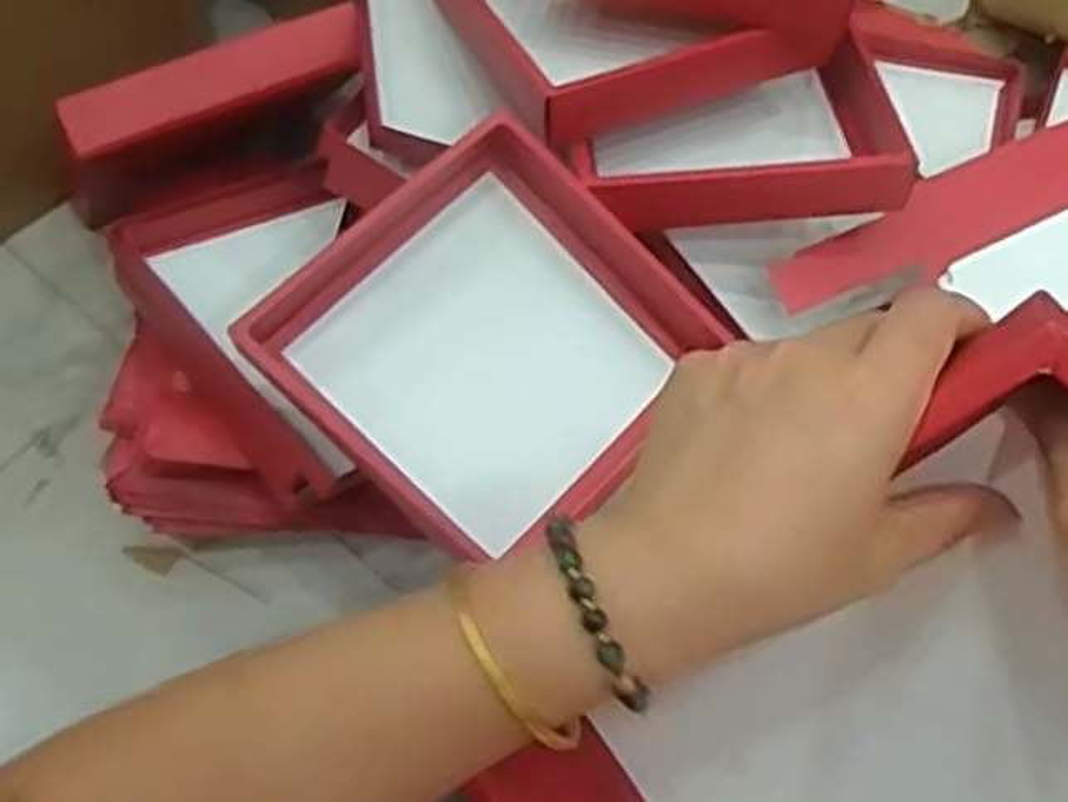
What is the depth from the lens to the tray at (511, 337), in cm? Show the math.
Edge pixels: (359, 220), (622, 483)
True size across the line of sight ~ 30.9 cm
Apparent size = sqrt((622 - 359)**2 + (483 - 220)**2) = 372 px
Focal length ~ 1130 px
Depth = focal length * true size / apparent size = 1130 * 30.9 / 372 = 93.9 cm
